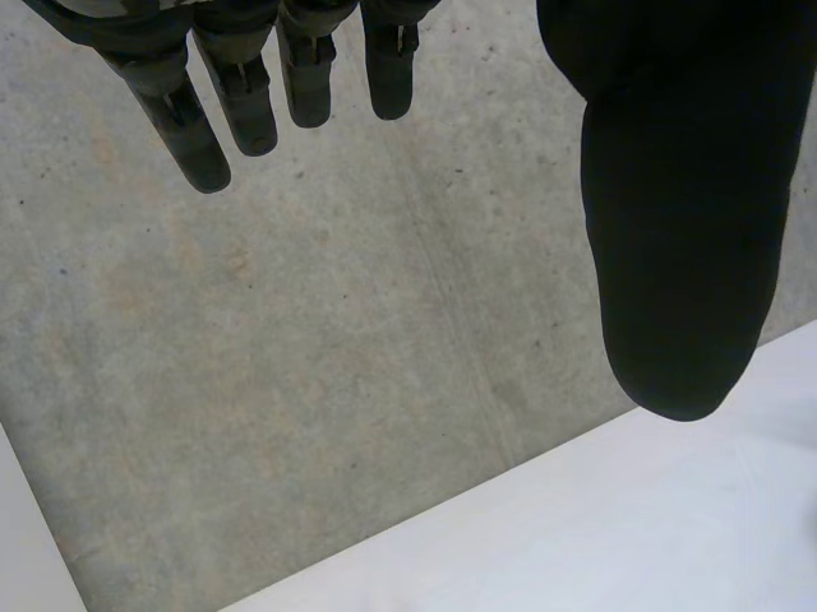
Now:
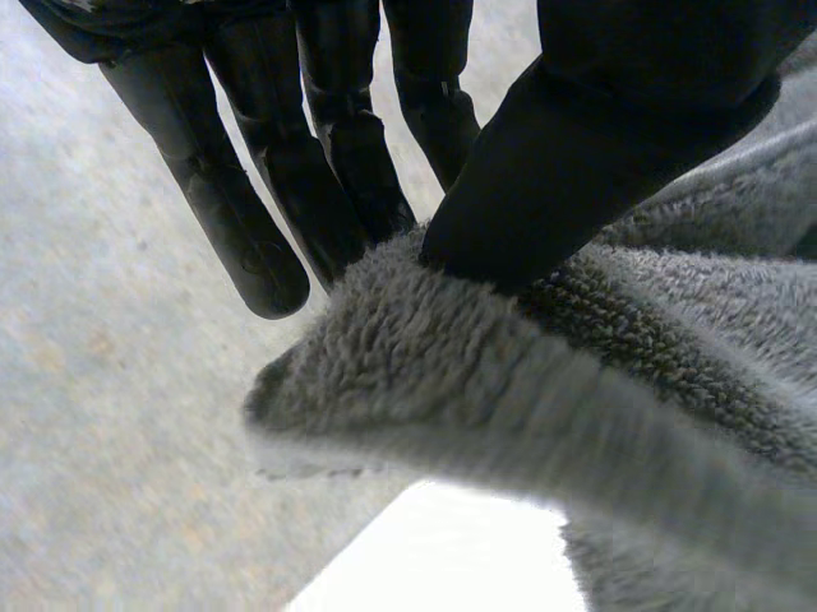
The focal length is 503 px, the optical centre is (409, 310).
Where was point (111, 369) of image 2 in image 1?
[239, 285]
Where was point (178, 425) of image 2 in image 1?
[283, 357]
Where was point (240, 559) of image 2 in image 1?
[303, 498]
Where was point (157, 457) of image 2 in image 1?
[257, 380]
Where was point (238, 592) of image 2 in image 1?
[292, 527]
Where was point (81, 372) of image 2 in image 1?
[212, 280]
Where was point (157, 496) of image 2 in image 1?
[247, 417]
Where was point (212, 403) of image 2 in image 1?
[320, 347]
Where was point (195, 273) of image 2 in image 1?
[340, 217]
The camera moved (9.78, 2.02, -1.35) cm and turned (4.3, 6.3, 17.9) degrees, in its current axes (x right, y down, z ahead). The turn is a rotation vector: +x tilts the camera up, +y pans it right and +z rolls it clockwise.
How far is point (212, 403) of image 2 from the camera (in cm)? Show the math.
Same point in image 1: (320, 347)
Lens distortion: small
Corrected for the turn = (320, 347) rotated by (-4.3, -6.3, -17.9) degrees = (284, 421)
Parallax in x = 284 - 212 = 72 px
Pixels from centre = 284 - 409 = -125 px
Depth = (focal length · move right - pixels from centre · move ahead) / parallax = (503 · 9.78 - (-125) · (-1.35)) / 72 = (4919.34 - 168.75) / 72 = 4750.59 / 72 = 66.0 cm
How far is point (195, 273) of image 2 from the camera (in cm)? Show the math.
Same point in image 1: (340, 217)
Lens distortion: small
Corrected for the turn = (340, 217) rotated by (-4.3, -6.3, -17.9) degrees = (264, 288)
Parallax in x = 264 - 195 = 69 px
Pixels from centre = 264 - 409 = -145 px
Depth = (focal length · move right - pixels from centre · move ahead) / parallax = (503 · 9.78 - (-145) · (-1.35)) / 69 = (4919.34 - 195.75) / 69 = 4723.59 / 69 = 68.5 cm
